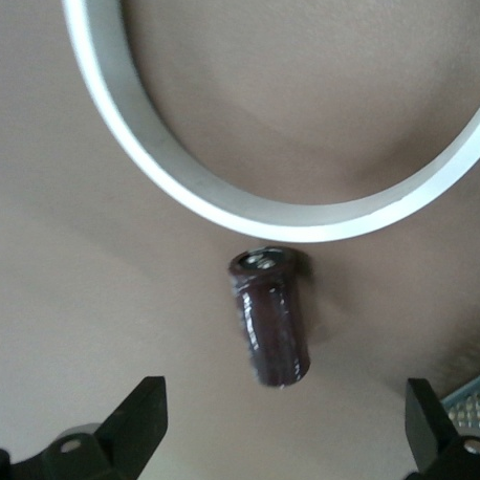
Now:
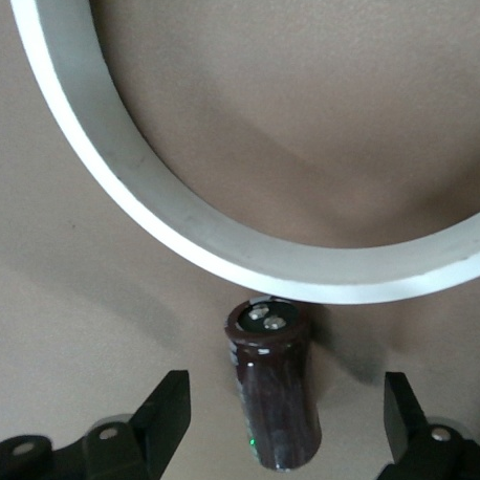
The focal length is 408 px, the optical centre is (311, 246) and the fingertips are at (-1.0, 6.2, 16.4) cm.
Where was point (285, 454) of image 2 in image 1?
[279, 372]
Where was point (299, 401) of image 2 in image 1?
[288, 328]
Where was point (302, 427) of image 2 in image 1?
[292, 350]
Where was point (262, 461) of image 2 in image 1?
[260, 379]
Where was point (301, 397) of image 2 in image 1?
[290, 323]
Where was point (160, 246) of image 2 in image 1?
[178, 206]
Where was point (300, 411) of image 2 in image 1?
[289, 336]
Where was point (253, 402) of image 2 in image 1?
[251, 329]
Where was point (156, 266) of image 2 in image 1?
[176, 226]
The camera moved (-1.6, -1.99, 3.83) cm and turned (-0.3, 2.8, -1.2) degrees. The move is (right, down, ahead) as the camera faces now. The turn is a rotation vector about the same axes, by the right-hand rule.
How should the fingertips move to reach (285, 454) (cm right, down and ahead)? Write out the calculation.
Match in image 1: (279, 372)
Lens distortion: small
Corrected for the turn = (279, 372) rotated by (0.3, -2.8, 1.2) degrees = (256, 369)
Disparity in y = 369 - 454 = -85 px
Pixels from centre = 369 - 246 = 123 px
Depth = (focal length * move down - pixels from centre * move ahead) / disparity = (408 * (-1.99) - 123 * 3.83) / (-85) = (-811.92 - 471.09) / (-85) = -1283.01 / (-85) = 15.1 cm
Right of the camera = (x - centre x) * depth / focal length = (285 - 311) * 15.1 / 408 = -1.0 cm
Down from the camera = (y - centre y) * depth / focal length = (454 - 246) * 15.1 / 408 = 7.7 cm
Offset = (right, down, depth) - fingertips = (-1.0, 7.7, 15.1) - (-1.0, 6.2, 16.4) = (0.0, 1.5, -1.3) cm
Between the fingers? maybe
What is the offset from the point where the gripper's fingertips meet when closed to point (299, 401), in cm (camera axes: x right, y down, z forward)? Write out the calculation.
Match in image 1: (288, 328)
Lens distortion: small
Corrected for the turn = (288, 328) rotated by (0.3, -2.8, 1.2) degrees = (266, 325)
Disparity in y = 325 - 401 = -76 px
Pixels from centre = 325 - 246 = 79 px
Depth = (focal length * move down - pixels from centre * move ahead) / disparity = (408 * (-1.99) - 79 * 3.83) / (-76) = (-811.92 - 302.57) / (-76) = -1114.49 / (-76) = 14.7 cm
Right of the camera = (x - centre x) * depth / focal length = (299 - 311) * 14.7 / 408 = -0.4 cm
Down from the camera = (y - centre y) * depth / focal length = (401 - 246) * 14.7 / 408 = 5.6 cm
Offset = (right, down, depth) - fingertips = (-0.4, 5.6, 14.7) - (-1.0, 6.2, 16.4) = (0.6, -0.6, -1.7) cm
Between the fingers? yes
